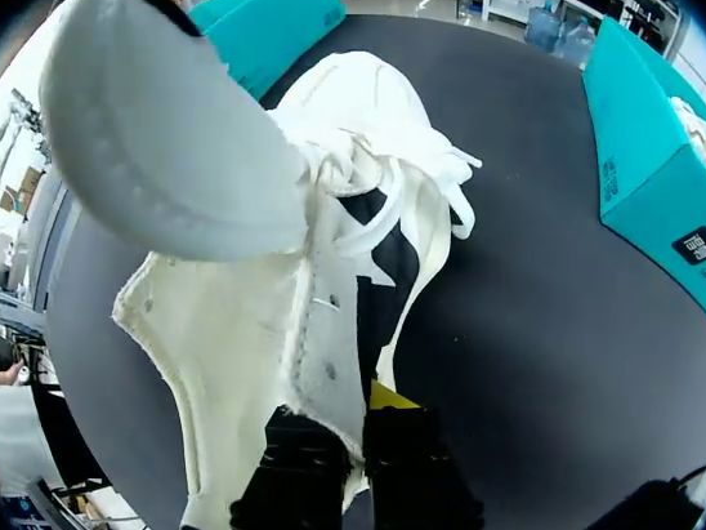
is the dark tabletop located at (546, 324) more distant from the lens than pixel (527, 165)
no
